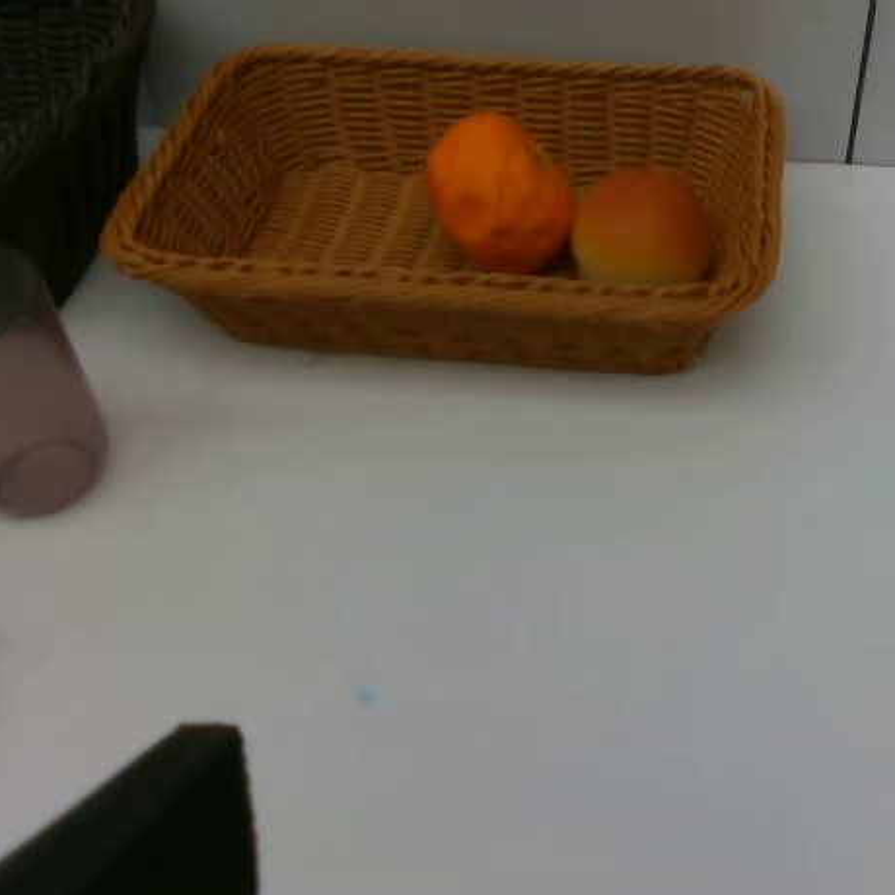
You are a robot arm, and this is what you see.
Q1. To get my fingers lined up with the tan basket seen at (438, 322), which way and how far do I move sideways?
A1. 0.080m left.

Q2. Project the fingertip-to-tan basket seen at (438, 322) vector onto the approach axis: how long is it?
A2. 0.403m.

